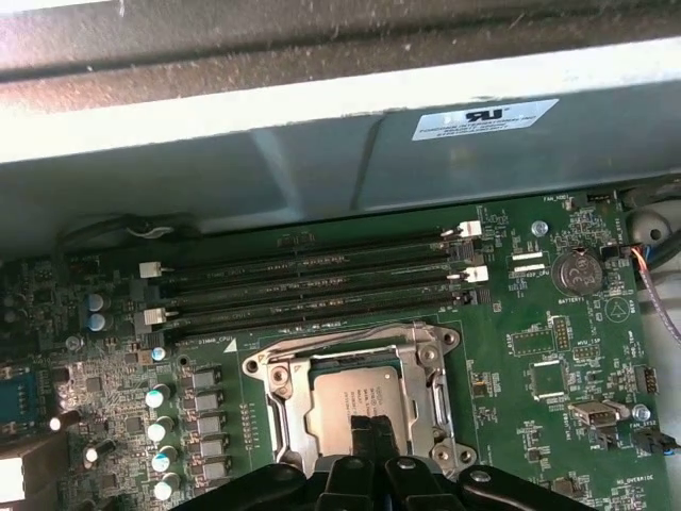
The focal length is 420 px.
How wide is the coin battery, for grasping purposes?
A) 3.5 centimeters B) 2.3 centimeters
B
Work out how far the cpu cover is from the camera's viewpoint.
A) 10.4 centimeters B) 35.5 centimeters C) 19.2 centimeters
C
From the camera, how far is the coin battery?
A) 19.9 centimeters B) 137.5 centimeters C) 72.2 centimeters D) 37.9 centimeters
A
